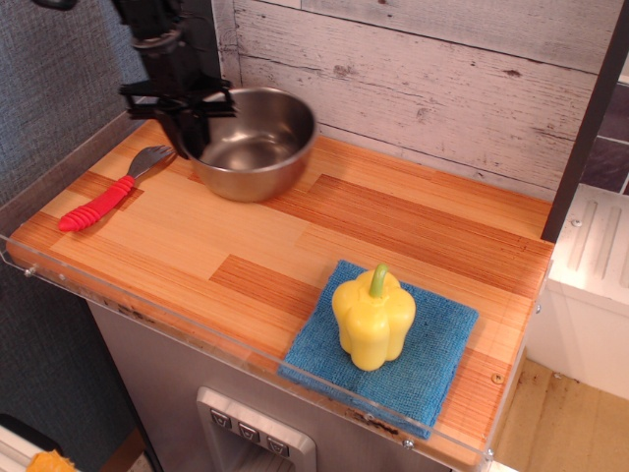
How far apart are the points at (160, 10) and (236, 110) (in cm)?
9.8
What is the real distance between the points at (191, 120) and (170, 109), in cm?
2.3
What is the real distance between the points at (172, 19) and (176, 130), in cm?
9.2
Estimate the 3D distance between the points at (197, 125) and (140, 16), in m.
0.096
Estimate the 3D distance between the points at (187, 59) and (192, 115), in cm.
4.5
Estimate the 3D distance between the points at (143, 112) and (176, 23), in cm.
8.2
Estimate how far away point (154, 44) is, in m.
0.452
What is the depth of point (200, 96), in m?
0.504
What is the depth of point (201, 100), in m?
0.506
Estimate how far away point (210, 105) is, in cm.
49.9
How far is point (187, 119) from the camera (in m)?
0.498
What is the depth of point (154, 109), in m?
0.502
